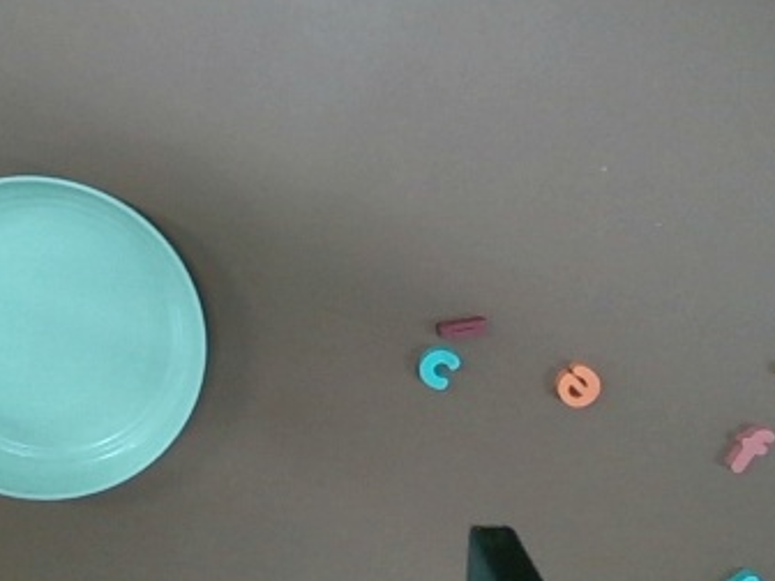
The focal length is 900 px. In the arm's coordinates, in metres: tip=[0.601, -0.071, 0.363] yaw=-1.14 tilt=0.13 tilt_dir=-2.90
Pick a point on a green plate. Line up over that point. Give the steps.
Green plate: pixel (33, 314)
Where the gripper would land: (261, 177)
Offset right in the image ≈ -0.138 m
Offset up in the image ≈ -0.081 m
Image right, in the arm's axes = (cos(yaw), sin(yaw)) = (cos(-1.14), sin(-1.14)) = (0.418, -0.909)
Image up, in the arm's axes = (-sin(yaw), cos(yaw)) = (0.909, 0.418)
Move = offset right × image right + offset up × image up = -0.138 × (0.418, -0.909) + (-0.081) × (0.909, 0.418) = (-0.131, 0.092) m
Target = tip + move = (0.601, -0.071) + (-0.131, 0.092) = (0.470, 0.021) m
Distance to move = √((-0.131)² + 0.092²) = 0.160 m
Already lined up (within 0.02 m)? 0.160 ≥ 0.02, so no
